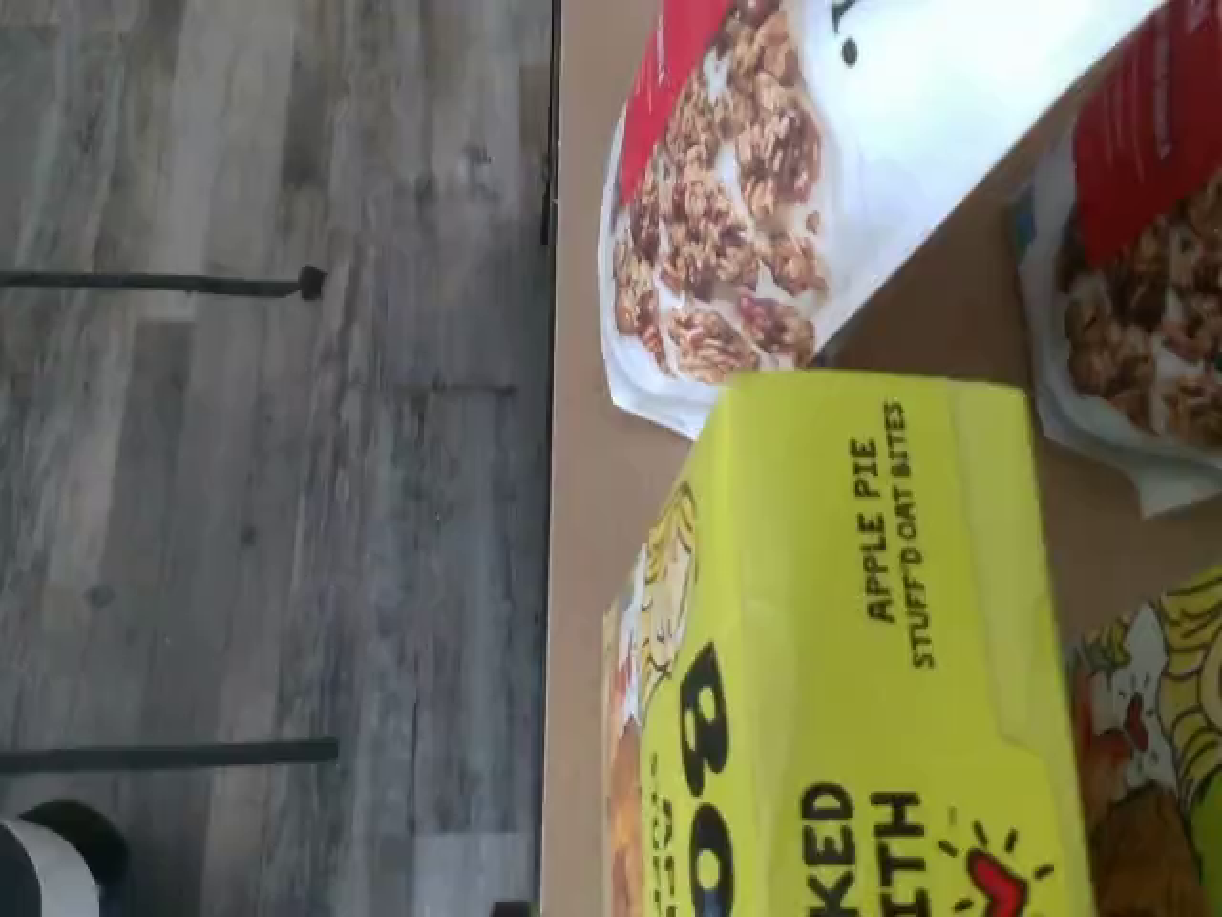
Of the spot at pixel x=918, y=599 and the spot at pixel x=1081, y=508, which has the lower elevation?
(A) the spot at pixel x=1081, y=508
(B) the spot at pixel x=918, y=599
A
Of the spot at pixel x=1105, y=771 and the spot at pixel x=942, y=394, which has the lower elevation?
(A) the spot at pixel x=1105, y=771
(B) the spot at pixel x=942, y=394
A
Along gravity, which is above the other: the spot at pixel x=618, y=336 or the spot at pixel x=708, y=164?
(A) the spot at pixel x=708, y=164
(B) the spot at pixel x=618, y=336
A
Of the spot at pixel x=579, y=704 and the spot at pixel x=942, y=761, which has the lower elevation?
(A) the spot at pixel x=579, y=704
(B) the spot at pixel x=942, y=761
A
